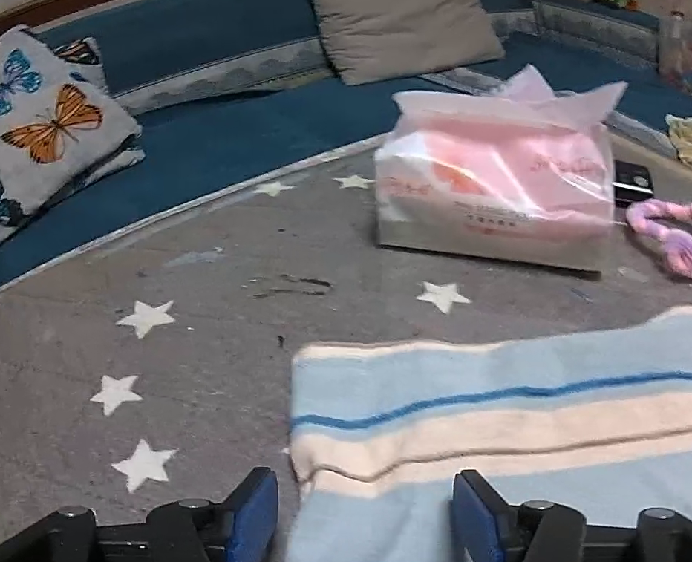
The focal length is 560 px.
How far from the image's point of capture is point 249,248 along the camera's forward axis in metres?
0.311

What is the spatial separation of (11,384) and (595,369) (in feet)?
0.904

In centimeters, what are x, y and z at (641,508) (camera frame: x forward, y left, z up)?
(15.7, -10.1, -7.5)

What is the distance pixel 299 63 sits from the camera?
65.04 inches

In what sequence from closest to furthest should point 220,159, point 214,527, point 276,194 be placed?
1. point 214,527
2. point 276,194
3. point 220,159

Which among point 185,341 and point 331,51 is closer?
point 185,341

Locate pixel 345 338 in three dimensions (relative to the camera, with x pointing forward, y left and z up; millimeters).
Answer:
(245, 0, -26)

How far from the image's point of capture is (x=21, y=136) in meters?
1.065

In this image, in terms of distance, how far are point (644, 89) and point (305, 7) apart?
106.0cm

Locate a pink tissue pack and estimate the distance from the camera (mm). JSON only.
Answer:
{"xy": [501, 182], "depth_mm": 259}

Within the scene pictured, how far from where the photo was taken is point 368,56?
160.8cm

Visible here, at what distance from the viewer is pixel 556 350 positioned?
0.222 meters

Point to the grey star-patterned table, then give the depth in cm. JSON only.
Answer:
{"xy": [67, 345], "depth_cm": 25.8}

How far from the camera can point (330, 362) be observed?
0.228 m

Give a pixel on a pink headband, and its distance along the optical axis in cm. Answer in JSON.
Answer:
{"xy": [683, 237], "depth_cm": 25.4}

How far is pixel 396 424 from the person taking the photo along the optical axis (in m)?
0.195

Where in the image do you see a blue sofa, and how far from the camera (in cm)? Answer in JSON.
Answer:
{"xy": [215, 137], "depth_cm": 131.8}

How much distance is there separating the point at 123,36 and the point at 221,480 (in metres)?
1.537

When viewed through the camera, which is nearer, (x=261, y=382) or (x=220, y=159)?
(x=261, y=382)

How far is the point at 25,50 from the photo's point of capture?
3.725 ft

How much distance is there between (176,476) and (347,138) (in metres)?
1.159
